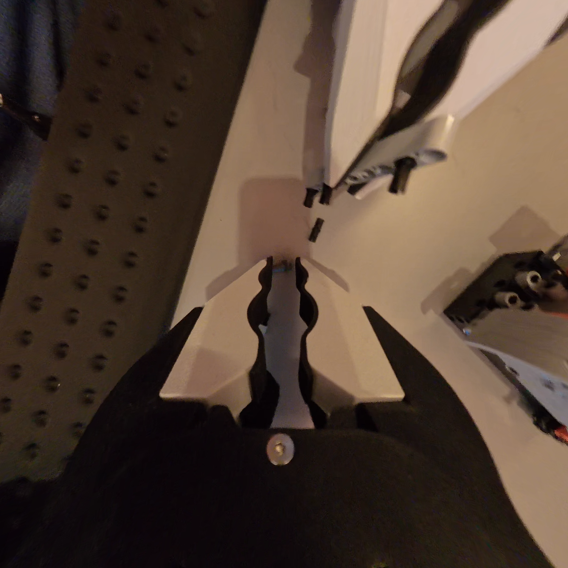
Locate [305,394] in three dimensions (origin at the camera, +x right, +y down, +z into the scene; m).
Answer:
(0.007, 0.036, 0.078)

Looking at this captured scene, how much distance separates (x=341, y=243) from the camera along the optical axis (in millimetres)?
163

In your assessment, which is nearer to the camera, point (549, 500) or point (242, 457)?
point (242, 457)

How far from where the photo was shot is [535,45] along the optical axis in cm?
7.0

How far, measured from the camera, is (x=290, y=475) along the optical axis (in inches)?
1.81

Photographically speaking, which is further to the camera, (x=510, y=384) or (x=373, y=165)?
(x=510, y=384)

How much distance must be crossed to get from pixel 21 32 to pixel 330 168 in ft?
0.660

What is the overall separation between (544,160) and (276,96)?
18.5 cm

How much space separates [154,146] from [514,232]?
0.238m

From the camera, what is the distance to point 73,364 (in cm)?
14.4

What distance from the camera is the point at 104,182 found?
0.142 metres

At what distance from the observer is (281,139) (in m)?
0.161

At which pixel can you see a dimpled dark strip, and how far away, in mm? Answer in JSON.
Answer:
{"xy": [90, 214], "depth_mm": 143}

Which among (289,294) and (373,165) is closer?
(373,165)

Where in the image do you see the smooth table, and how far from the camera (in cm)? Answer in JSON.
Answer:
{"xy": [384, 276], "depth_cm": 16.3}

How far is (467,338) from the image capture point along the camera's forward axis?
0.124 m

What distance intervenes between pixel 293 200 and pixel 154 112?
9.6cm

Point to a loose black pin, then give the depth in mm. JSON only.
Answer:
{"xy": [316, 229], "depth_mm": 158}

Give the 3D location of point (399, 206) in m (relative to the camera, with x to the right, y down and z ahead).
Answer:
(0.078, -0.053, 0.162)

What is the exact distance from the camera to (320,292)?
10.3 cm
